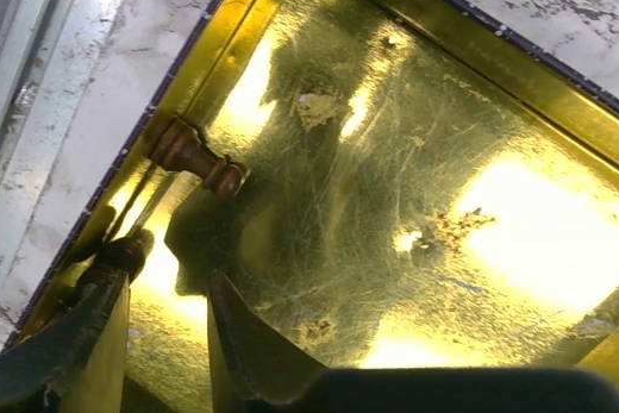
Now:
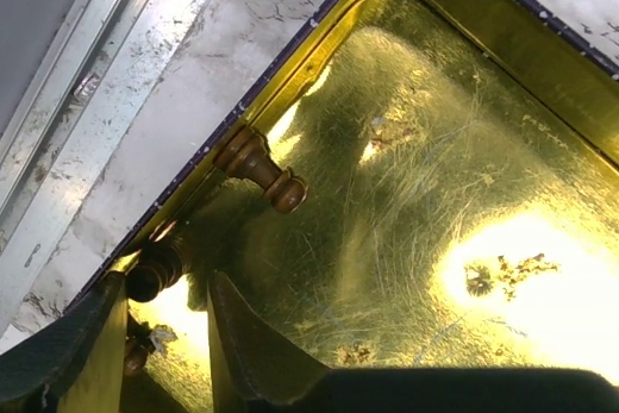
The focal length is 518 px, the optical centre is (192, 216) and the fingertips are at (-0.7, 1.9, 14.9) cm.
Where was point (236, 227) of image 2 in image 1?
[184, 218]
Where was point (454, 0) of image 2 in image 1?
out of view
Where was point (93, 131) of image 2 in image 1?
[38, 138]
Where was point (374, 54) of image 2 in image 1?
[292, 32]
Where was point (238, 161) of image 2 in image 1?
[172, 154]
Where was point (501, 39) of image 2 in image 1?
[408, 4]
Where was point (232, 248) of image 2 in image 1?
[185, 240]
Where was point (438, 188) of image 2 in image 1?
[372, 156]
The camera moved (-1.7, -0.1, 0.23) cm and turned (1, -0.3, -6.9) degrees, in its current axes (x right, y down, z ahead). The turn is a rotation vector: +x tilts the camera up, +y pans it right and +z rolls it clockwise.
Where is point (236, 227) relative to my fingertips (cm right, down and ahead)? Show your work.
In image 1: (184, 218)
Lens distortion: small
Without the rotation = (184, 218) rotated by (-1, 0.3, 6.9) degrees = (186, 226)
Parallax in x = 186 - 236 = -50 px
Pixels from centre = 186 - 192 = -6 px
Depth = (focal length * move right - pixels from centre * move ahead) / parallax = (518 * (-1.7) - (-6) * 0.23) / (-50) = (-880.6 - (-1.38)) / (-50) = -879.22 / (-50) = 17.6 cm
Right of the camera = (x - centre x) * depth / focal length = (236 - 192) * 17.6 / 518 = 1.5 cm
Down from the camera = (y - centre y) * depth / focal length = (227 - 216) * 17.6 / 518 = 0.4 cm
Offset = (right, down, depth) - fingertips = (1.5, 0.4, 17.6) - (-0.7, 1.9, 14.9) = (2.2, -1.5, 2.7) cm
Is that point where the fingertips would close? no
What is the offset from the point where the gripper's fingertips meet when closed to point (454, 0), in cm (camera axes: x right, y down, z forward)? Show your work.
In image 1: out of view, so can't triangulate
Depth ~ 13.2 cm
Right of the camera ~ 6.8 cm
Down from the camera ~ -5.6 cm
Offset = (right, down, depth) - fingertips = (6.8, -5.6, 13.2) - (-0.7, 1.9, 14.9) = (7.5, -7.5, -1.7) cm
Is that point where the fingertips would close? no
